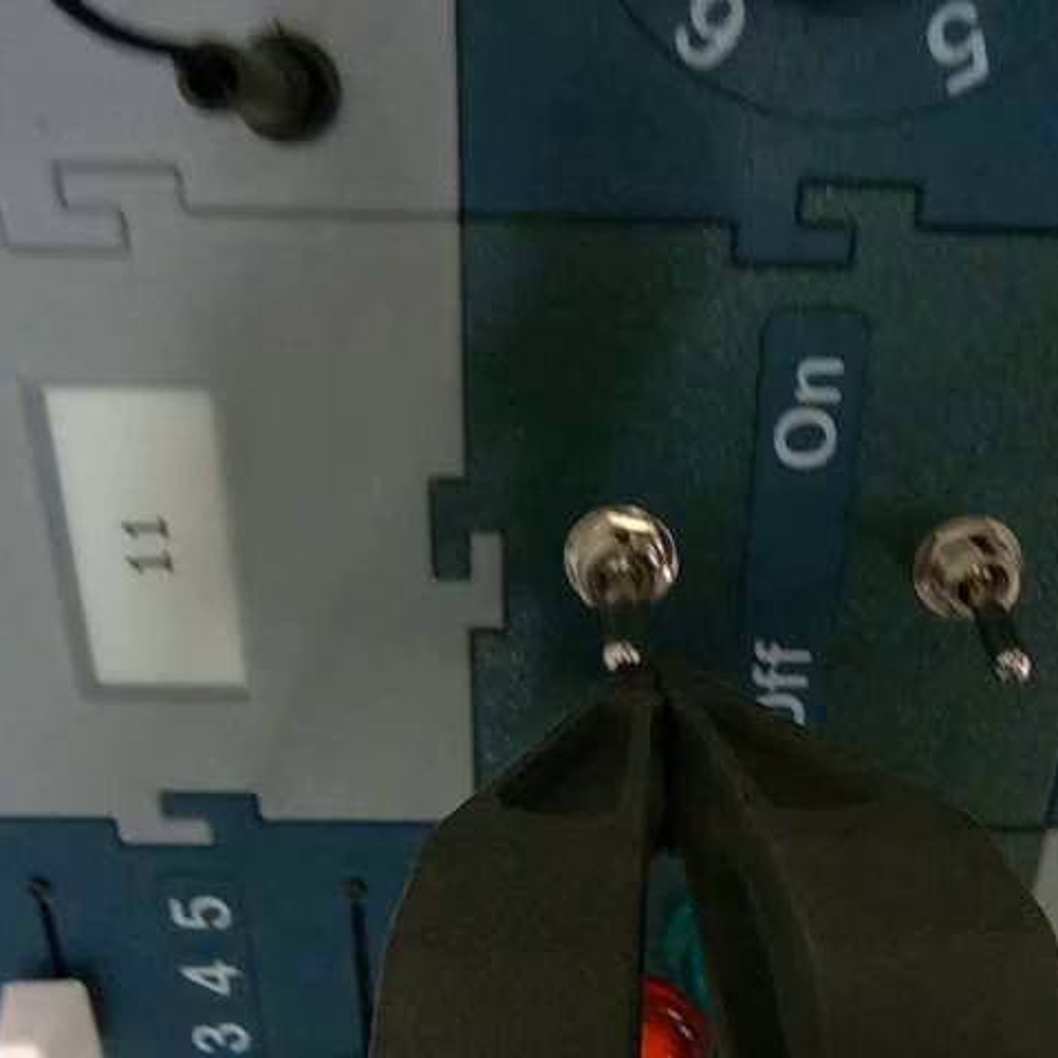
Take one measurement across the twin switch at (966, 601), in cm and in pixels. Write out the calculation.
True size: about 1.4 cm
Edges: (921, 605), (1018, 597)
Apparent size = sqrt((1018 - 921)^2 + (605 - 597)^2) = 97 px
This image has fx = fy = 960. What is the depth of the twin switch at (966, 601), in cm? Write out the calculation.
Distance from the camera = focal length * true size / apparent size = 960 * 1.4 / 97 = 13.9 cm
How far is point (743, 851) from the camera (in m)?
0.089
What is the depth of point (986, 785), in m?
0.165
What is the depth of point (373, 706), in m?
0.159
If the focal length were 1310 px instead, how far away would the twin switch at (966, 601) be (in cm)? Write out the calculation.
Distance from the camera = focal length * true size / apparent size = 1310 * 1.4 / 97 = 18.9 cm
